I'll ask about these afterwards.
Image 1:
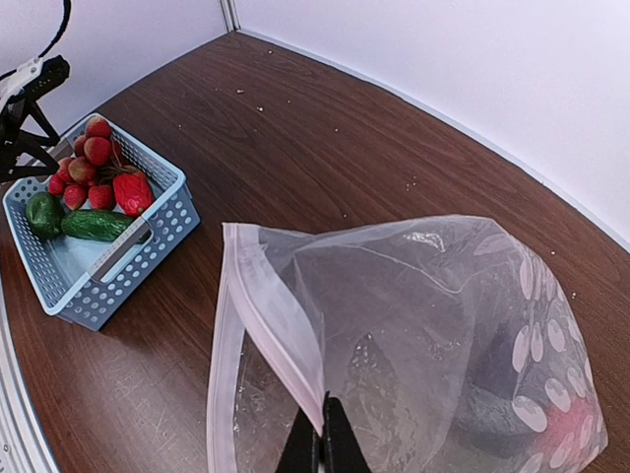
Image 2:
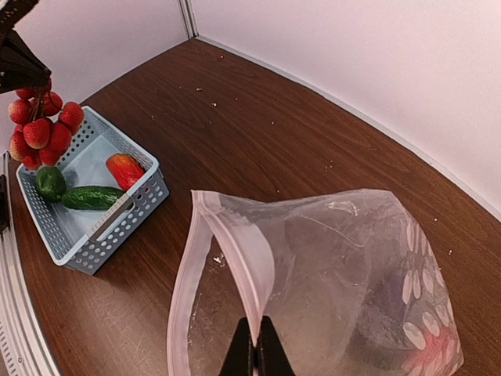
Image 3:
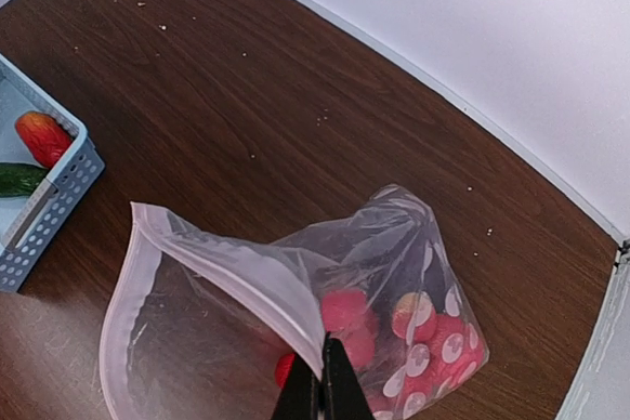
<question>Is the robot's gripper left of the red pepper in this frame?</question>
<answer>Nope.</answer>
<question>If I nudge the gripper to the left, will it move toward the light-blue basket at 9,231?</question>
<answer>Yep.</answer>
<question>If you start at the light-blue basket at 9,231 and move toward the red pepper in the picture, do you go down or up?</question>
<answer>Up.</answer>
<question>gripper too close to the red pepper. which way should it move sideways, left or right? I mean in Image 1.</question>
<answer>Right.</answer>
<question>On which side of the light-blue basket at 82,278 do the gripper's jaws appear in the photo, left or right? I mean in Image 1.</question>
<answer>Right.</answer>
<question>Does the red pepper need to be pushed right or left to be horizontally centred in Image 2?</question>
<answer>Right.</answer>
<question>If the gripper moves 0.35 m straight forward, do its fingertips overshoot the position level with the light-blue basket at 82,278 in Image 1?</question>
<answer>Yep.</answer>
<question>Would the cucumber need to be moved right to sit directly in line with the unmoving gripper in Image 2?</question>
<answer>Yep.</answer>
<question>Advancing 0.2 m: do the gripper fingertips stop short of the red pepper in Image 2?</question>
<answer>Yep.</answer>
